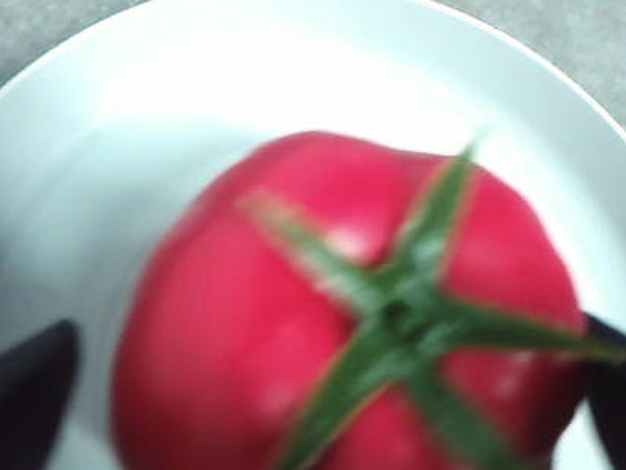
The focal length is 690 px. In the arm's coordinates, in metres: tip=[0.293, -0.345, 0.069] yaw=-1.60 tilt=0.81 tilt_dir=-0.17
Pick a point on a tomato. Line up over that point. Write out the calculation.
Tomato: at (347, 335)
Where the gripper would land: (333, 334)
Offset right in the picture ~ -0.002 m
Offset up in the picture ~ -0.006 m
Picture right, in the arm's axes = (cos(yaw), sin(yaw)) = (cos(-1.60), sin(-1.60)) = (-0.029, -1.000)
Picture up, in the arm's axes = (-sin(yaw), cos(yaw)) = (1.000, -0.029)
Move = offset right * picture right + offset up * picture up = -0.002 * (-0.029, -1.000) + (-0.006) * (1.000, -0.029) = (-0.006, 0.002) m
New position = tip + move = (0.293, -0.345) + (-0.006, 0.002) = (0.287, -0.343) m
Length of the move = sqrt((-0.006)**2 + 0.002**2) = 0.006 m
Lined up to begin with (within 0.02 m)? 0.006 < 0.02, so yes
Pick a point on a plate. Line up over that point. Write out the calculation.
Plate: at (210, 59)
Where the gripper would land: (333, 334)
Offset right in the picture ~ -0.026 m
Offset up in the picture ~ 0.074 m
Picture right, in the arm's axes = (cos(yaw), sin(yaw)) = (cos(-1.60), sin(-1.60)) = (-0.029, -1.000)
Picture up, in the arm's axes = (-sin(yaw), cos(yaw)) = (1.000, -0.029)
Move = offset right * picture right + offset up * picture up = -0.026 * (-0.029, -1.000) + 0.074 * (1.000, -0.029) = (0.075, 0.024) m
New position = tip + move = (0.293, -0.345) + (0.075, 0.024) = (0.368, -0.321) m
Length of the move = sqrt(0.075**2 + 0.024**2) = 0.079 m
Lined up to begin with (within 0.02 m)? 0.079 >= 0.02, so no
